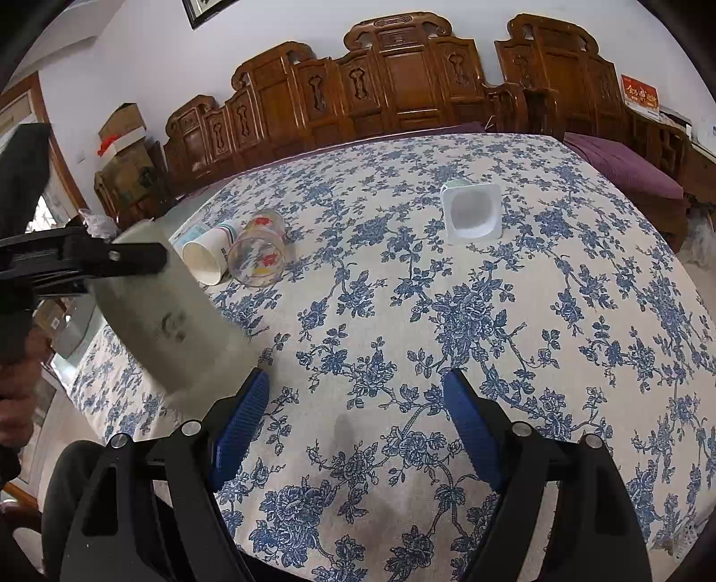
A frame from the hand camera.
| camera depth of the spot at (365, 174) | 0.481 m |
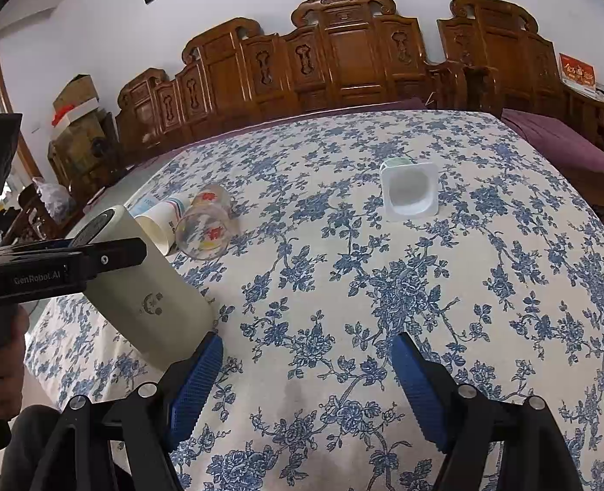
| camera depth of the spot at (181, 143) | 1.542 m |
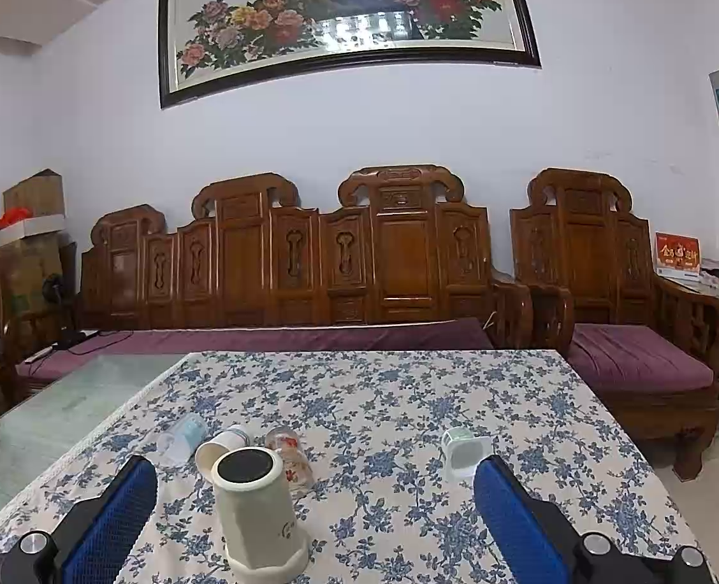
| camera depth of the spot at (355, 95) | 1.590 m |
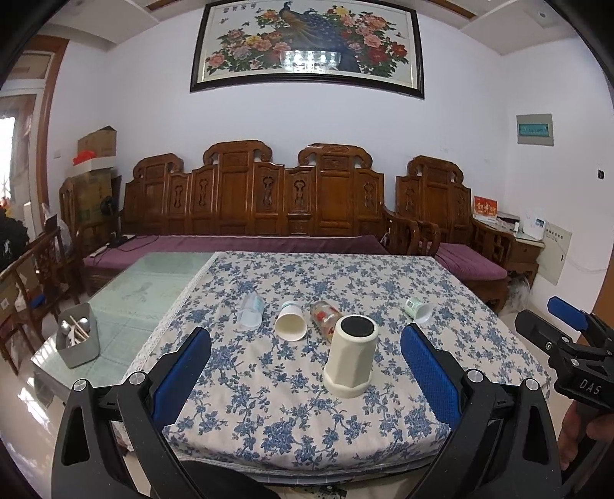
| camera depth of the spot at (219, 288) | 0.697 m |
